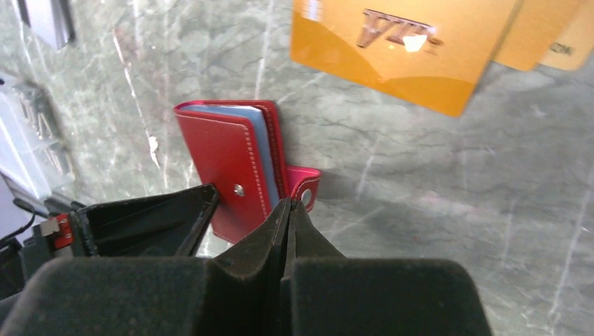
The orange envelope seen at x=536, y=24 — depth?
0.100 meters.
